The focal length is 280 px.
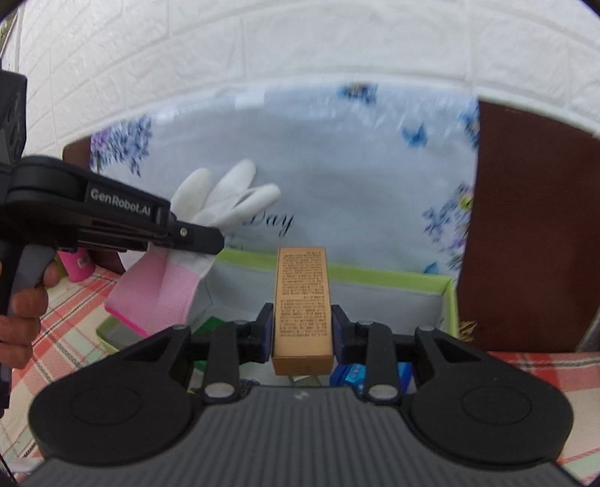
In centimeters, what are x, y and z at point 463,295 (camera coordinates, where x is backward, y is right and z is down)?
(-22.9, 15.5, 5.0)

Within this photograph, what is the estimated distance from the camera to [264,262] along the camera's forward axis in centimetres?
28.1

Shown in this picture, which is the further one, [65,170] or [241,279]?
[241,279]

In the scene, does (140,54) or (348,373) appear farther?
(140,54)

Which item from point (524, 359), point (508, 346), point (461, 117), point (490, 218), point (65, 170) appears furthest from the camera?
point (508, 346)

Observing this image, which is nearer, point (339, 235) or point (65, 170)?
point (65, 170)

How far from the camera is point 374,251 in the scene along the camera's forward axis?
241 millimetres

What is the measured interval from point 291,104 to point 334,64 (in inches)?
2.09

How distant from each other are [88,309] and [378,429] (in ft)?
1.533

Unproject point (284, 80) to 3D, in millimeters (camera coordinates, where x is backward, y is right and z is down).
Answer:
(-220, -15, -145)

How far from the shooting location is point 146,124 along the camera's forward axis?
0.873 ft

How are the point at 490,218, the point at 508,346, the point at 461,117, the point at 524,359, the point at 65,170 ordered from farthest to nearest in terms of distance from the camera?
the point at 508,346 > the point at 524,359 > the point at 490,218 > the point at 461,117 > the point at 65,170

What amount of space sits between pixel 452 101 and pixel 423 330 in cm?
17.1

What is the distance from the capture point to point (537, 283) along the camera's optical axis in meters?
0.192

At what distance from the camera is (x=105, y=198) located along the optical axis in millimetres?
90

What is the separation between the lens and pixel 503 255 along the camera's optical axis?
0.648ft

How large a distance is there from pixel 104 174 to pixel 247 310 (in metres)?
0.287

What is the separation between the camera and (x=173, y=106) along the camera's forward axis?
25.2 centimetres

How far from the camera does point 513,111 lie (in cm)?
14.7

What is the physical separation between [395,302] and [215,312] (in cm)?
21.9

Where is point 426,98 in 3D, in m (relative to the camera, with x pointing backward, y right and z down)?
(-0.172, 0.093, -0.107)

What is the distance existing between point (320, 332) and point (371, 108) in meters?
0.163

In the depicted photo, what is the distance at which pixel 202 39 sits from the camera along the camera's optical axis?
22.0cm
